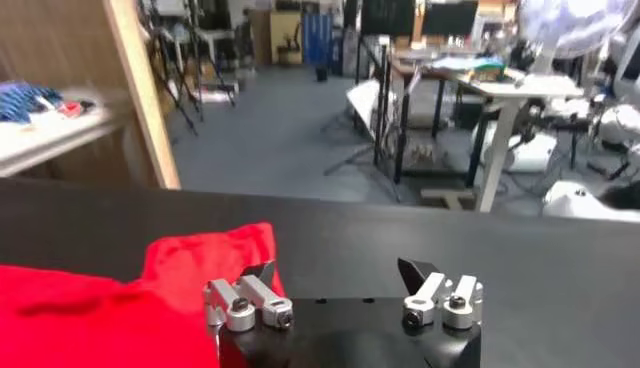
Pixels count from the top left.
### How far from the camera would you say the point near [215, 260] is, in feet? Leave out the unit.
1.2

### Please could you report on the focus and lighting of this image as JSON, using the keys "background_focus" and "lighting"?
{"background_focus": "blurry", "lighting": "bright enough to see the scene clearly"}

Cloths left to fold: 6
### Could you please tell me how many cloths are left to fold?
There are 6 cloths left to fold.

### Tell me how far into the scene the point at [329, 165] sits, measured from the camera. I need it in feet. Leave out the unit.
8.3

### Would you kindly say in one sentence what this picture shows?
It shows a gripper over a black surface with a red cloth on it, with a cluttered workspace in the background.

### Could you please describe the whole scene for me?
A red cloth lies on the left side of a black surface, and a gripper with silver and black parts is at the bottom of the view. Behind the surface is a cluttered room with a grey floor, desks, monitors, tripod-like stands and various pieces of white equipment. A wooden panel and a white surface with some items on it are on the left.

### I'd like to know how much farther the point at [328, 92] is than the point at [441, 188] from where the camera is. I need it in feet. Leave out the unit.
8.6

